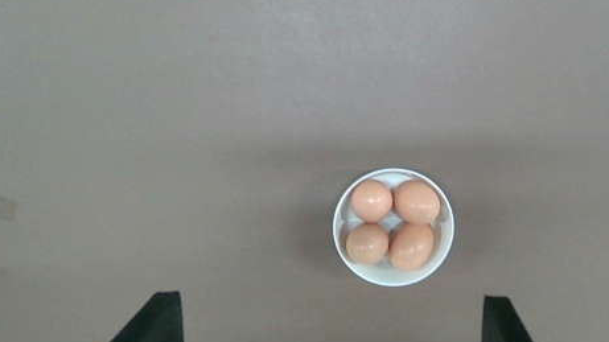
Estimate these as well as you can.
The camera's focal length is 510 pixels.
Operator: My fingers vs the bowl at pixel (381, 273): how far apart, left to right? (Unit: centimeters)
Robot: 2.5 centimetres to the right.
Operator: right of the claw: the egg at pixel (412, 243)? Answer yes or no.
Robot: Yes.
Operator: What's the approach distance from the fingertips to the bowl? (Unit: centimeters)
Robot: 33.8 centimetres.
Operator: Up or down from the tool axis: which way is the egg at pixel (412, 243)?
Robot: Down.
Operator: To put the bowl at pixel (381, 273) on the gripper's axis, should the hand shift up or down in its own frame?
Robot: Down.
